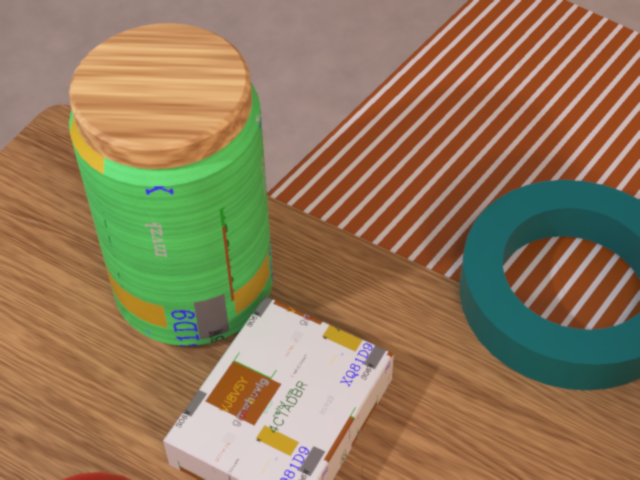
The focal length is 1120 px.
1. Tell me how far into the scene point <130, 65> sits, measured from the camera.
approximately 47.7 cm
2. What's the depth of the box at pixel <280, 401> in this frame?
approximately 51.4 cm
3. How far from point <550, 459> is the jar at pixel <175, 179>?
approximately 21.9 cm
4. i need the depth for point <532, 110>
approximately 66.7 cm
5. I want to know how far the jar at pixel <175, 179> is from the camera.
approximately 46.1 cm
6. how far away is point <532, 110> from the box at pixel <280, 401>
approximately 25.9 cm
